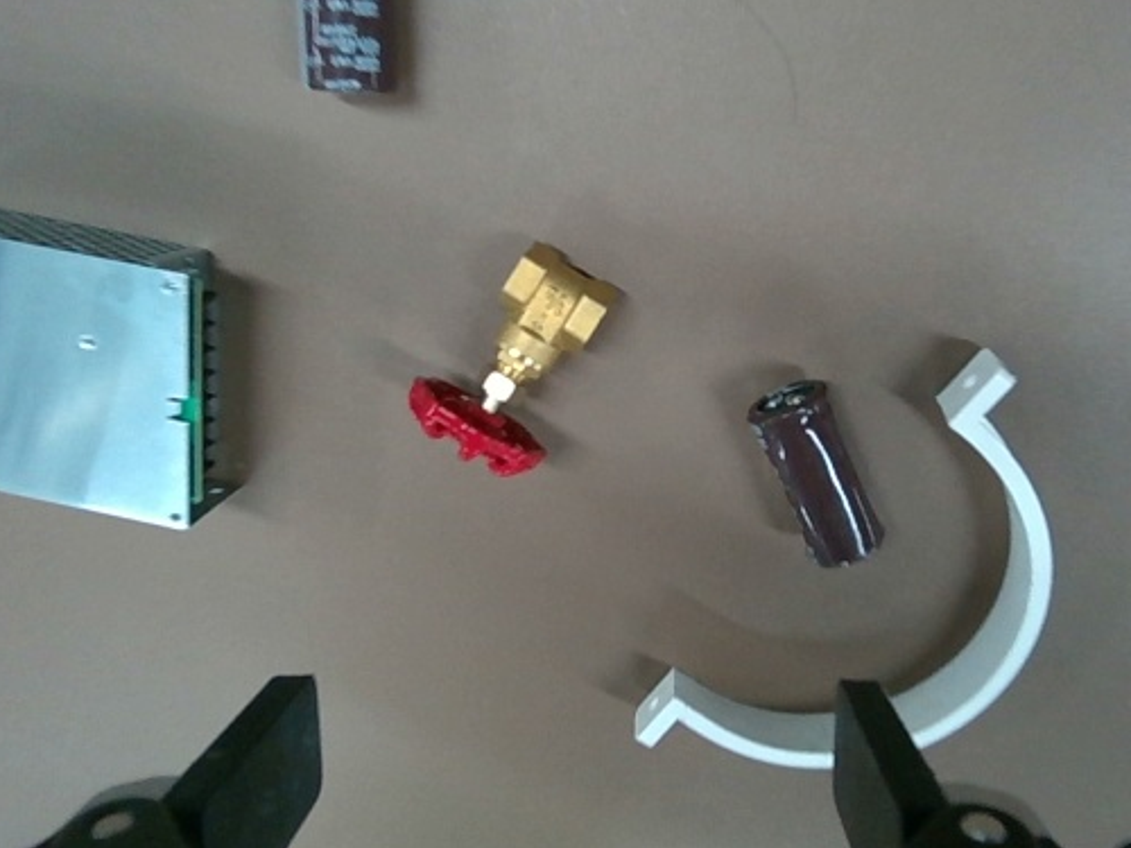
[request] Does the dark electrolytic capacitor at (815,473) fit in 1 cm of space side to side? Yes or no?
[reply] No
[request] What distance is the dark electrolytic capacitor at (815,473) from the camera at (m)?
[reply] 0.301 m
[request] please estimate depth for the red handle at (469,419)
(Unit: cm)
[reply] 29.3 cm
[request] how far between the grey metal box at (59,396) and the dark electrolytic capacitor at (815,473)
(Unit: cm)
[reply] 26.8 cm
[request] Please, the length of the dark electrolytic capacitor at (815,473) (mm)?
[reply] 66 mm
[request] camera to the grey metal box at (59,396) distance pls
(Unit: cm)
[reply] 30.9 cm
